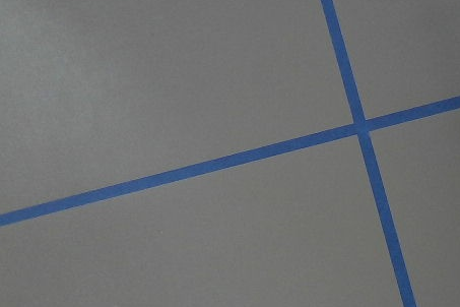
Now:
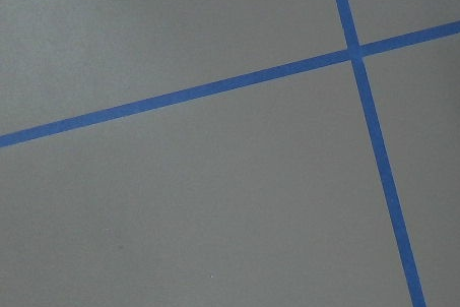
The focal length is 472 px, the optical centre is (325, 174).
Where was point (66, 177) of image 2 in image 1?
[74, 254]
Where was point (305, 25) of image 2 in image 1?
[312, 100]
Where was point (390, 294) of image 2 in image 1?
out of view
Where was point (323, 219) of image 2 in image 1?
[333, 294]
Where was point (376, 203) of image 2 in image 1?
[385, 278]
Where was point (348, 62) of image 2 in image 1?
[355, 136]
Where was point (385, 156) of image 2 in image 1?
[393, 230]
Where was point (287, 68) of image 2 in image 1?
[295, 143]
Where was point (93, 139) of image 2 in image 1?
[102, 216]
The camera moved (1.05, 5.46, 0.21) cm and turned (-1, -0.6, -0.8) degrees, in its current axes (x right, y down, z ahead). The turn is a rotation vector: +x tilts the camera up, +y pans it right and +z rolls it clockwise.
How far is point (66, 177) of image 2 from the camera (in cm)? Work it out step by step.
In image 1: (74, 254)
Lens distortion: small
Corrected for the turn = (74, 254) rotated by (1, 0.6, 0.8) degrees = (80, 242)
Shift in y = 242 - 177 = 65 px
Pixels from centre = 242 - 174 = 68 px
Depth = (focal length * move down - pixels from centre * move ahead) / shift = (472 * 5.46 - 68 * 0.21) / 65 = (2577.12 - 14.28) / 65 = 2562.84 / 65 = 39.4 cm
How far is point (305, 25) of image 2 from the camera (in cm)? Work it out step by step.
In image 1: (312, 100)
Lens distortion: small
Corrected for the turn = (312, 100) rotated by (1, 0.6, 0.8) degrees = (318, 91)
Shift in y = 91 - 25 = 66 px
Pixels from centre = 91 - 174 = -83 px
Depth = (focal length * move down - pixels from centre * move ahead) / shift = (472 * 5.46 - (-83) * 0.21) / 66 = (2577.12 - (-17.43)) / 66 = 2594.55 / 66 = 39.3 cm
